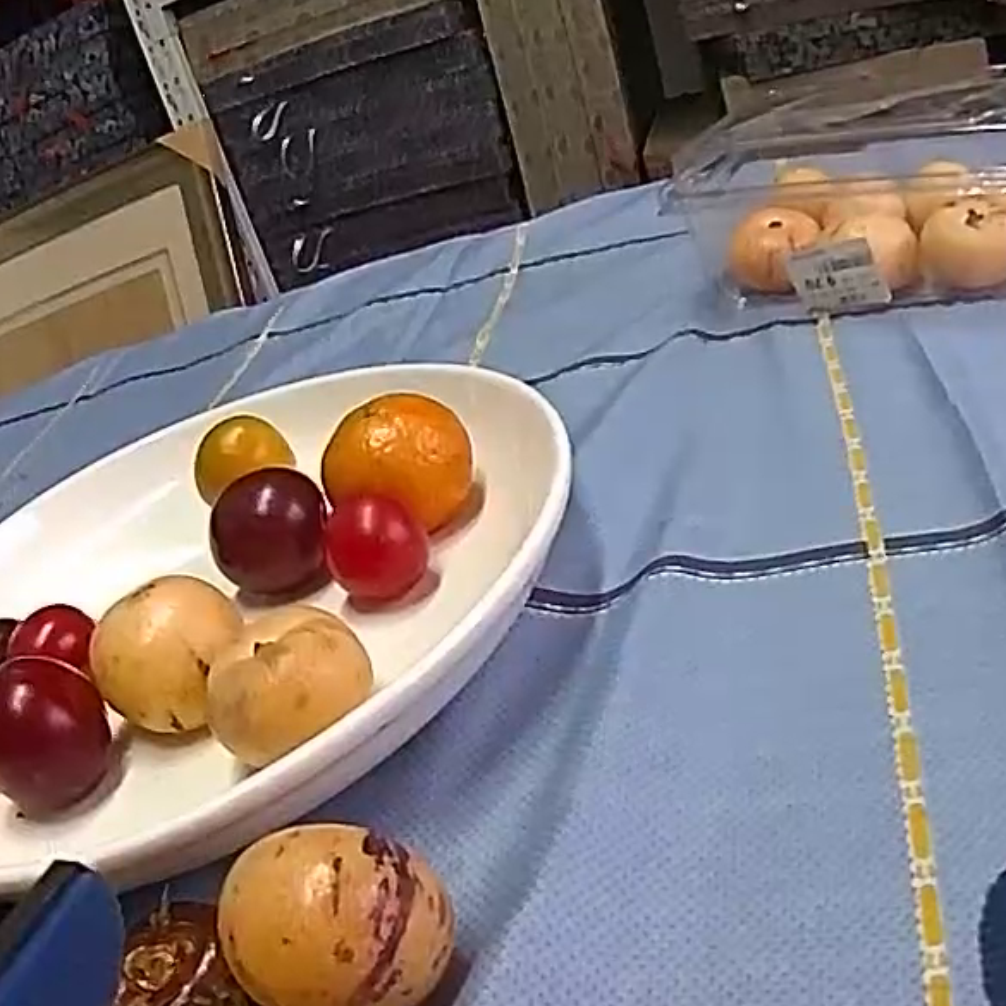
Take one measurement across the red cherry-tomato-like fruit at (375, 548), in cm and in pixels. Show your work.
Actual size ≈ 3.3 cm
Opposite edges: (339, 504), (410, 590)
Apparent size = √((410 - 339)² + (590 - 504)²) = 112 px
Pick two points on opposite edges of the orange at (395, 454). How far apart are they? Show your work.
Actual size ≈ 4.6 cm
Opposite edges: (332, 436), (471, 476)
Apparent size = √((471 - 332)² + (476 - 436)²) = 145 px
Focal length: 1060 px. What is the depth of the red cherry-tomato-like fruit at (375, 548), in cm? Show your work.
Depth = focal length · actual size / apparent size = 1060 · 3.3 / 112 = 31.2 cm
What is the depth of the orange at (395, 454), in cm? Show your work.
Depth = focal length · actual size / apparent size = 1060 · 4.6 / 145 = 33.6 cm
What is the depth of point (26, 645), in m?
0.305
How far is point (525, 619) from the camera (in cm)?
29.6
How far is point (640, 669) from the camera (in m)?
0.264
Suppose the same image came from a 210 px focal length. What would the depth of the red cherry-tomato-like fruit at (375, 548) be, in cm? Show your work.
Depth = focal length · actual size / apparent size = 210 · 3.3 / 112 = 6.2 cm
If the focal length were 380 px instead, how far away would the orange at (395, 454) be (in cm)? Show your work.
Depth = focal length · actual size / apparent size = 380 · 4.6 / 145 = 12.1 cm
